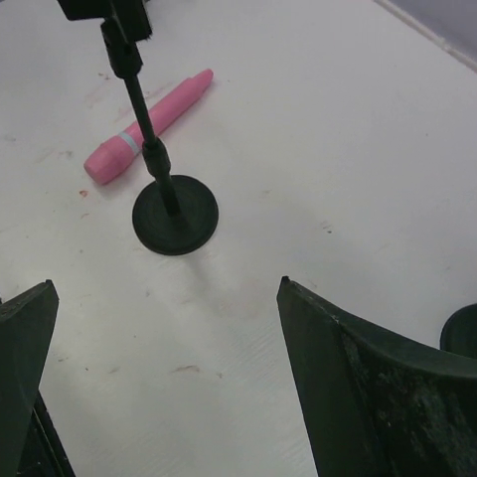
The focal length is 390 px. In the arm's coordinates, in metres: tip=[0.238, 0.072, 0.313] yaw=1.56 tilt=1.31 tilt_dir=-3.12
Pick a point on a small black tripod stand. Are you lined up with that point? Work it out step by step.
Small black tripod stand: at (176, 214)
Going straight down, the gripper lands at: (210, 375)
Error right in the picture ≈ -0.034 m
Error up in the picture ≈ 0.190 m
Picture right, in the arm's axes = (cos(yaw), sin(yaw)) = (cos(1.56), sin(1.56)) = (0.011, 1.000)
Picture up, in the arm's axes = (-sin(yaw), cos(yaw)) = (-1.000, 0.011)
Move = error right × picture right + error up × picture up = -0.034 × (0.011, 1.000) + 0.190 × (-1.000, 0.011) = (-0.190, -0.032) m
Goal = tip + move = (0.238, 0.072) + (-0.190, -0.032) = (0.048, 0.040) m
Distance to move = √((-0.190)² + (-0.032)²) = 0.193 m
Lined up (within 0.02 m)? 0.193 ≥ 0.02, so no
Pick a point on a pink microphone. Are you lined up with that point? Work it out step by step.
Pink microphone: at (116, 153)
Going straight down, the gripper lands at: (210, 375)
Error right in the picture ≈ -0.109 m
Error up in the picture ≈ 0.274 m
Picture right, in the arm's axes = (cos(yaw), sin(yaw)) = (cos(1.56), sin(1.56)) = (0.011, 1.000)
Picture up, in the arm's axes = (-sin(yaw), cos(yaw)) = (-1.000, 0.011)
Move = error right × picture right + error up × picture up = -0.109 × (0.011, 1.000) + 0.274 × (-1.000, 0.011) = (-0.275, -0.106) m
Goal = tip + move = (0.238, 0.072) + (-0.275, -0.106) = (-0.037, -0.034) m
Distance to move = √((-0.275)² + (-0.106)²) = 0.295 m
Lined up (within 0.02 m)? 0.295 ≥ 0.02, so no
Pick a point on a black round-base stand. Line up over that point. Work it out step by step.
Black round-base stand: at (178, 234)
Going straight down, the gripper lands at: (210, 375)
Error right in the picture ≈ -0.032 m
Error up in the picture ≈ 0.164 m
Picture right, in the arm's axes = (cos(yaw), sin(yaw)) = (cos(1.56), sin(1.56)) = (0.011, 1.000)
Picture up, in the arm's axes = (-sin(yaw), cos(yaw)) = (-1.000, 0.011)
Move = error right × picture right + error up × picture up = -0.032 × (0.011, 1.000) + 0.164 × (-1.000, 0.011) = (-0.164, -0.030) m
Goal = tip + move = (0.238, 0.072) + (-0.164, -0.030) = (0.074, 0.042) m
Distance to move = √((-0.164)² + (-0.030)²) = 0.167 m
Lined up before moving (within 0.02 m)? 0.167 ≥ 0.02, so no
